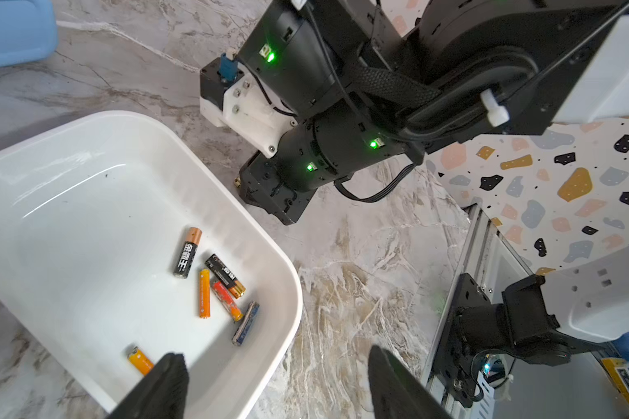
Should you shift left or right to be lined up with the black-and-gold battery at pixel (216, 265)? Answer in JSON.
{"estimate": "left"}
